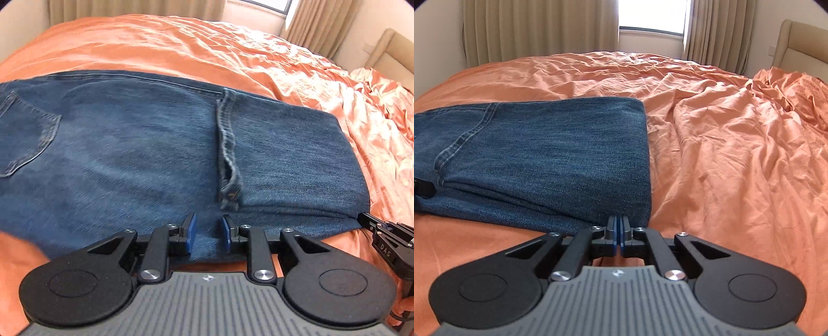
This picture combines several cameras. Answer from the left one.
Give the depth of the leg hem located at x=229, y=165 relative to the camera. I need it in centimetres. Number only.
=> 18.7
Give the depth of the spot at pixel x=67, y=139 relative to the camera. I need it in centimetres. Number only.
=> 15.6
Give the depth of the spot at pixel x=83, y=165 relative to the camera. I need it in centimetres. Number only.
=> 14.5
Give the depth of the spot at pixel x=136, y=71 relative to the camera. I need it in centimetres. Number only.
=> 24.9
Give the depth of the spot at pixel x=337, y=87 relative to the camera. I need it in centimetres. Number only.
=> 51.6
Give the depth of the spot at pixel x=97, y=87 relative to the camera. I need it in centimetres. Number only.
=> 21.7
